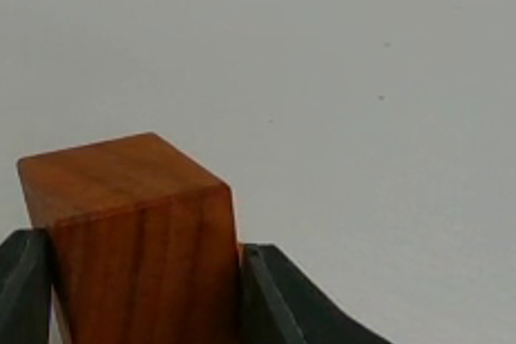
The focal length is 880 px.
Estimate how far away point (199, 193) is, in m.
0.140
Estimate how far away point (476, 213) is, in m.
0.302
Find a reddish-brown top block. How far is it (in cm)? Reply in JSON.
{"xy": [137, 222], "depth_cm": 13.8}
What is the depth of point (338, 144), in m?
0.315
